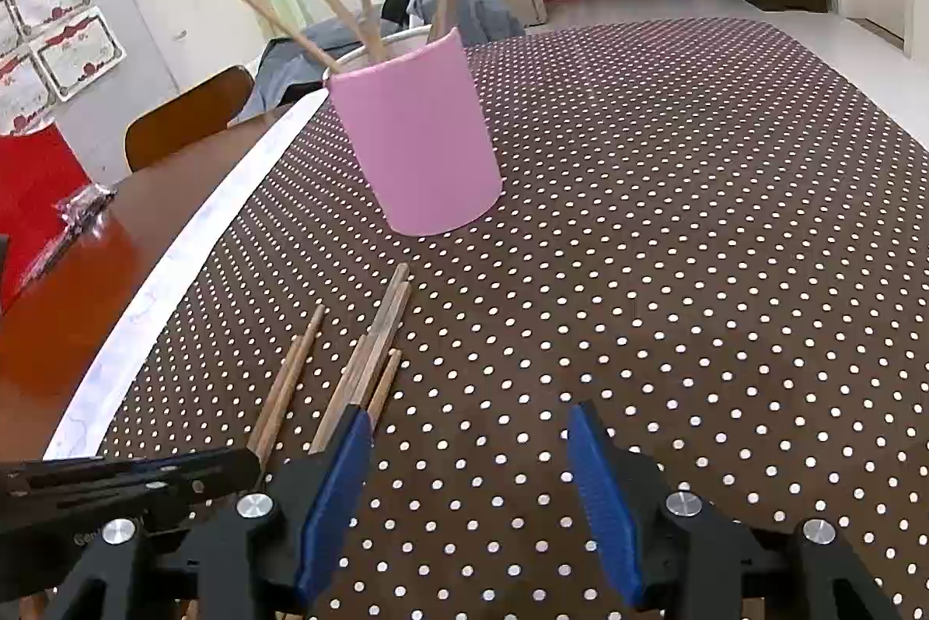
The vertical direction in the picture that takes the white strip near (115, 368) to the brown dotted cloth near (715, 248) is up.
From the camera's view, relative to the brown dotted cloth near (715, 248), the white strip near (115, 368) is on the left.
The pink cup near (409, 111), compared to the white strip near (115, 368), appears on the right side in the image.
The pink cup near (409, 111) is offset from the wooden chopstick near (374, 45), in the camera's directions, by 2.7 centimetres to the right, 5.9 centimetres down and 2.9 centimetres back.
